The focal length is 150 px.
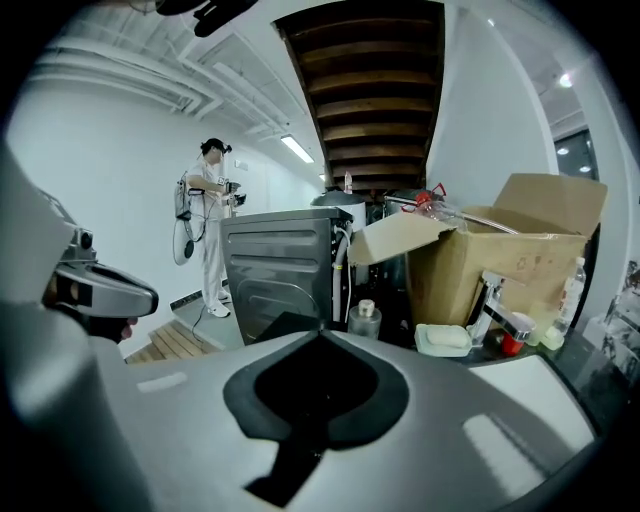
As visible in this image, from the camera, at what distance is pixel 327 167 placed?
192.3cm

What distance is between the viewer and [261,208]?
8.602 ft

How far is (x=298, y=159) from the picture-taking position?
364.4 centimetres

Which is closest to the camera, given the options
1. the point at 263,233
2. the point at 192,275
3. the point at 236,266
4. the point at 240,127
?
the point at 263,233

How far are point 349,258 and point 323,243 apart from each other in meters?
0.118

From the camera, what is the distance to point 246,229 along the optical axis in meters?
0.565

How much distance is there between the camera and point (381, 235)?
434mm

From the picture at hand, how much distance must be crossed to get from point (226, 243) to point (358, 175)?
2009mm

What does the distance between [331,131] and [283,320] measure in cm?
196.2

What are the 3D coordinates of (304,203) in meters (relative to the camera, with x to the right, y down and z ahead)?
(-0.439, -1.465, 4.196)

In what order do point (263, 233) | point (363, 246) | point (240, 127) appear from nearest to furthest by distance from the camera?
point (363, 246), point (263, 233), point (240, 127)

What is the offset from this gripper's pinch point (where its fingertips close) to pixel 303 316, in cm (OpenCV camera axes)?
(-3.9, 12.3, 30.4)

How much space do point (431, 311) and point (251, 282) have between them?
66.6 cm

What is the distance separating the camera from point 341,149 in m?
1.704

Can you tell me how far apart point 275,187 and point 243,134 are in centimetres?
120.2

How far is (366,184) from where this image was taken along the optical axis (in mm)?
2149

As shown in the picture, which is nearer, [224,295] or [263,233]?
[263,233]

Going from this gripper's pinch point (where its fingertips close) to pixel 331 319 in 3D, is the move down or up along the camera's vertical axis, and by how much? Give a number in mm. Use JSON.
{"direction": "down", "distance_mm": 188}

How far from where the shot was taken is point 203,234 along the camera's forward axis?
3.332 feet

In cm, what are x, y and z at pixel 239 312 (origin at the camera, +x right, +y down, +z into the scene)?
(-40.9, 29.6, 69.1)

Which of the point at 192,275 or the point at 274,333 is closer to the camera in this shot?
the point at 274,333

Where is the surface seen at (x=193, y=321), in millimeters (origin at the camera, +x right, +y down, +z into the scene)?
(-1198, 637, 1119)

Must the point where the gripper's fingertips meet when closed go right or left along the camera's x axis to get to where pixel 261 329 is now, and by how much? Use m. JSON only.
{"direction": "left", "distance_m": 0.276}

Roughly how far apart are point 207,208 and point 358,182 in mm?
2041

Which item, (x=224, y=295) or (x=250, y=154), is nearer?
(x=224, y=295)

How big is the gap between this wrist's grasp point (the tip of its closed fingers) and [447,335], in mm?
348

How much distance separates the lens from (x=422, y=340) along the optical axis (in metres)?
0.268
